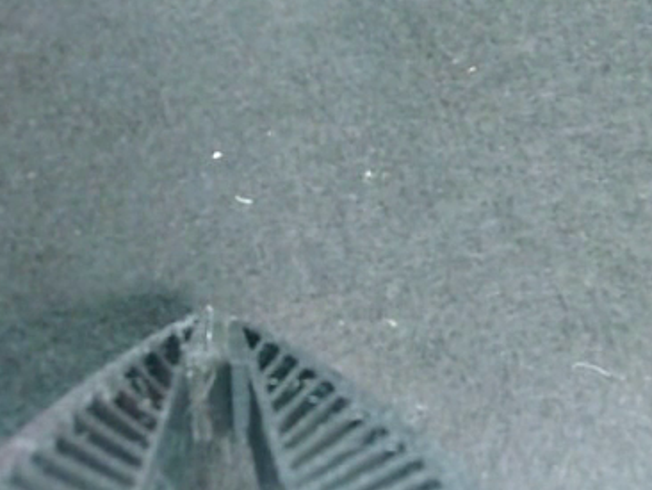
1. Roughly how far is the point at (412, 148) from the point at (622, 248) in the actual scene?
About 45 millimetres apart.
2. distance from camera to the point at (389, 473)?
Around 96 millimetres.
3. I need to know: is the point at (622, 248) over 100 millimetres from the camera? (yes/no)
Yes.
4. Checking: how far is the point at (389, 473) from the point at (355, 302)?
That's roughly 53 millimetres.
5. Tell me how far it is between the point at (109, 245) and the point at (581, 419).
Just about 91 millimetres.
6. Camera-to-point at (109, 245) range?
It's 139 millimetres away.
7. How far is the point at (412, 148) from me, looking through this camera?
About 151 millimetres.
